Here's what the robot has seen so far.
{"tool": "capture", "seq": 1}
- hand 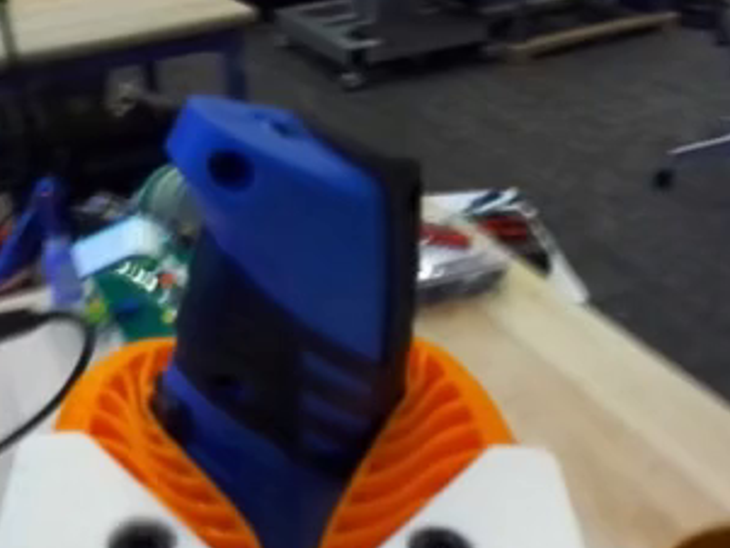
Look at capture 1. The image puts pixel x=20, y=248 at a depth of 1.07 m.
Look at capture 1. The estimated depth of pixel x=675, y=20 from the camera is 4.56 m.
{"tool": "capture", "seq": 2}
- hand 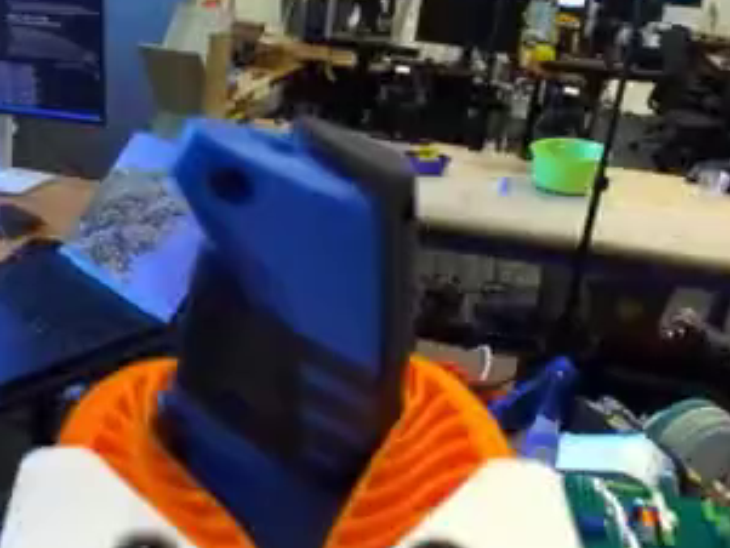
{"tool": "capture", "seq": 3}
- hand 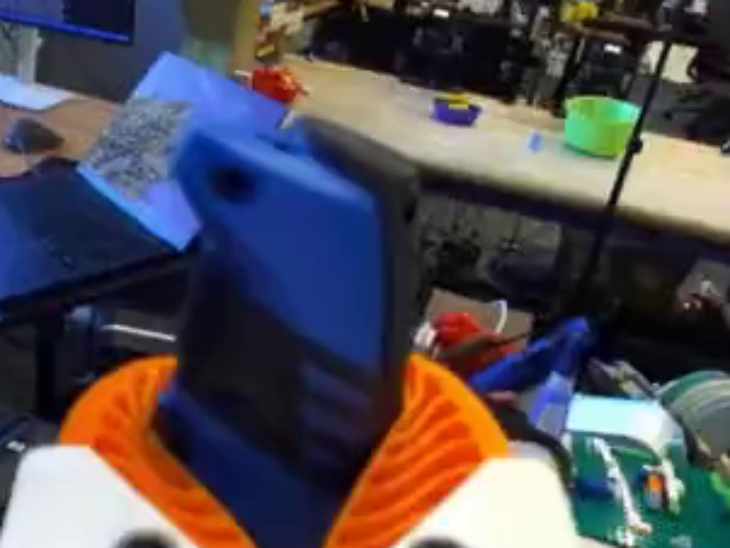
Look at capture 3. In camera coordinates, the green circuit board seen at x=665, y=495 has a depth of 0.91 m.
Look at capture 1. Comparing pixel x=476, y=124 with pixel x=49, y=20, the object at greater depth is pixel x=476, y=124.
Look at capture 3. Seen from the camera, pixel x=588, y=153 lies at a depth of 2.53 m.
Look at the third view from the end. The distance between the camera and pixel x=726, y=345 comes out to 2.37 m.
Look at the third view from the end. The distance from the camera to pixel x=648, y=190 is 3.15 m.
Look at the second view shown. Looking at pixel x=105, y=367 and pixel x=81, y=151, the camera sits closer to pixel x=105, y=367.
